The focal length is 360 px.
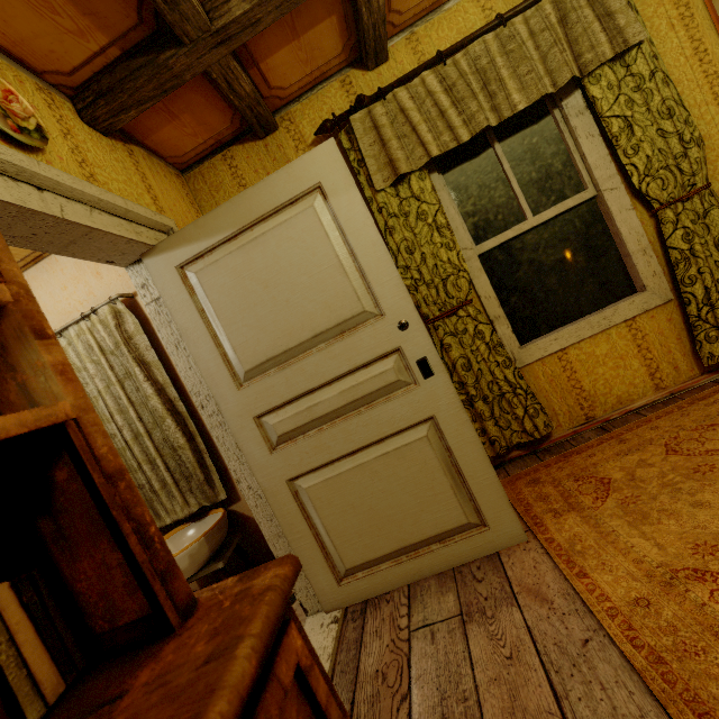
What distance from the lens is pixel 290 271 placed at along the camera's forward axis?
5.65 ft

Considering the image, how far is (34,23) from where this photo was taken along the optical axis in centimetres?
141

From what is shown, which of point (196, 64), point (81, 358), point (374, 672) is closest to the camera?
point (374, 672)

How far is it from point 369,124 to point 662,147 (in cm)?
176

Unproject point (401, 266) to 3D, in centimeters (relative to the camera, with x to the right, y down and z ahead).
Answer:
(28, -62, 239)

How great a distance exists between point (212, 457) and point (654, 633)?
8.82 feet

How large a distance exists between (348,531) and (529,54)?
9.43 feet

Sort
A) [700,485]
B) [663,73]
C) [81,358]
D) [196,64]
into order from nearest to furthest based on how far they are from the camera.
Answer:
[700,485] < [196,64] < [663,73] < [81,358]

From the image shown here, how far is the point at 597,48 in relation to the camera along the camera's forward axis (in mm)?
2062

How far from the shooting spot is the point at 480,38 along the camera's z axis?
2.13 m

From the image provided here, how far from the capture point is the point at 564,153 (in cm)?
238

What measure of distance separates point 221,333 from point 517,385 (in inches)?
72.8

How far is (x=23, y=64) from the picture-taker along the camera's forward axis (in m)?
1.53

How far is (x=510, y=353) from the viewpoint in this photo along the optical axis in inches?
96.1

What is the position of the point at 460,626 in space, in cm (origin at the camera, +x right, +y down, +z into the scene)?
(42, 110, 149)

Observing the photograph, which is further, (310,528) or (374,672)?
(310,528)

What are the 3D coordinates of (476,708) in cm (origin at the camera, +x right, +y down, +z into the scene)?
(38, 113, 117)

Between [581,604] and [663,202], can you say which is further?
[663,202]

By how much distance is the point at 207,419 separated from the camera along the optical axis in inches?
74.6

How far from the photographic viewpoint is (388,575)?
1.83 meters

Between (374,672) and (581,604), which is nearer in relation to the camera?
(581,604)

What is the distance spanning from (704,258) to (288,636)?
2.89 meters

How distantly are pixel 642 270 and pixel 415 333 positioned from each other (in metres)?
1.73
